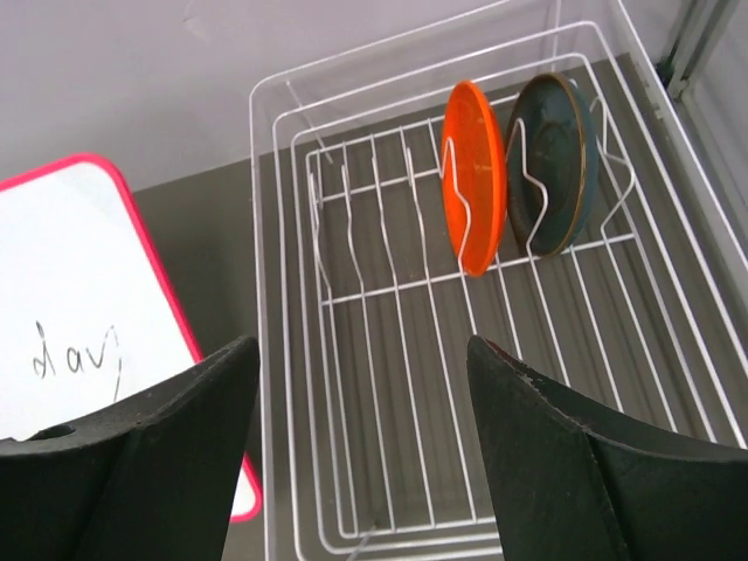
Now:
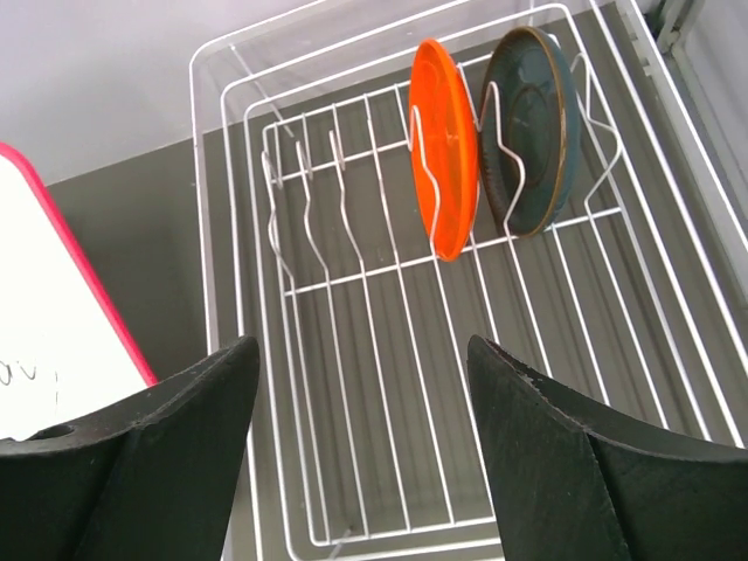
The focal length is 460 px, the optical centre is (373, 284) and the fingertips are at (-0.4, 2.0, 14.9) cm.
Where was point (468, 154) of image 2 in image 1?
[499, 179]
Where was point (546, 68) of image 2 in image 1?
[567, 108]
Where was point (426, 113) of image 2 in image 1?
[458, 145]
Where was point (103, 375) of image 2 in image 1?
[162, 365]
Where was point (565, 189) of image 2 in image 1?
[583, 214]
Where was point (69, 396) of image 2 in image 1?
[127, 385]
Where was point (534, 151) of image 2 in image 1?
[556, 181]
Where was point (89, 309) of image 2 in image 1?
[157, 305]
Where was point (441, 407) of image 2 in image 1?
[464, 411]
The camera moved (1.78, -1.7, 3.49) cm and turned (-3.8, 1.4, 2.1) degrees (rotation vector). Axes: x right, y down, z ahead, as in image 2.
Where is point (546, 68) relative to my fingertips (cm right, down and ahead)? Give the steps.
Same point in image 1: (567, 108)
Lens distortion: small
Without the rotation = (567, 108) rotated by (3.8, -1.4, -2.1) degrees = (552, 67)
Shift in x = 552 - 546 = 6 px, too small to triangulate
Depth ≈ 28.0 cm
Right of the camera ≈ 10.6 cm
Down from the camera ≈ -13.3 cm
From the fingertips = (right, down, depth) - fingertips = (10.6, -13.3, 28.0) - (-0.4, 2.0, 14.9) = (11.0, -15.3, 13.1) cm
Would the fingertips close on that exact spot? no
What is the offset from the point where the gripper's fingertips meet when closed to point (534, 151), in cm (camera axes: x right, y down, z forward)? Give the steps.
Same point in image 1: (556, 181)
Lens distortion: small
Without the rotation = (556, 181) rotated by (3.8, -1.4, -2.1) degrees = (542, 143)
Shift in x = 542 - 534 = 8 px, too small to triangulate
Depth ≈ 31.0 cm
Right of the camera = (x - centre x) × depth / focal length = (534 - 373) × 31.0 / 460 = 10.8 cm
Down from the camera = (y - centre y) × depth / focal length = (151 - 284) × 31.0 / 460 = -9.0 cm
From the fingertips = (right, down, depth) - fingertips = (10.8, -9.0, 31.0) - (-0.4, 2.0, 14.9) = (11.2, -11.0, 16.1) cm
Would the fingertips close on that exact spot? no
